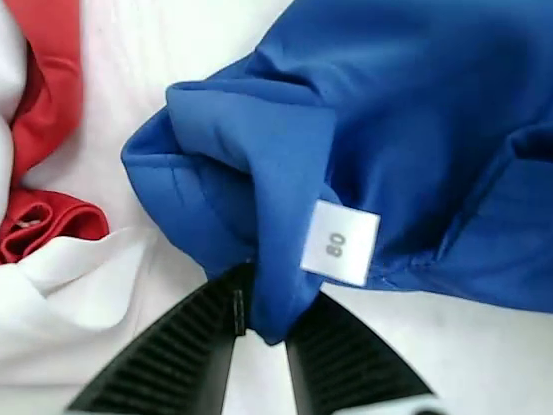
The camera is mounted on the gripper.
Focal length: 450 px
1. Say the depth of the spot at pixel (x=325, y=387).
approx. 8.9 centimetres
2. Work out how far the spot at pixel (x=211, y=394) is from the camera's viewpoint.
approx. 9.5 centimetres
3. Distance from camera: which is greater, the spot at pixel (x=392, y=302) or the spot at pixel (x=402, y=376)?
the spot at pixel (x=392, y=302)
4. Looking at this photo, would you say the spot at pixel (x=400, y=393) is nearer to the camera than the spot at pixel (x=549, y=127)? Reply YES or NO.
YES
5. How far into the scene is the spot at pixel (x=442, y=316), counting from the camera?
approx. 14.9 centimetres
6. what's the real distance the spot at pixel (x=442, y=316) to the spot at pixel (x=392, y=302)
approx. 1.7 centimetres
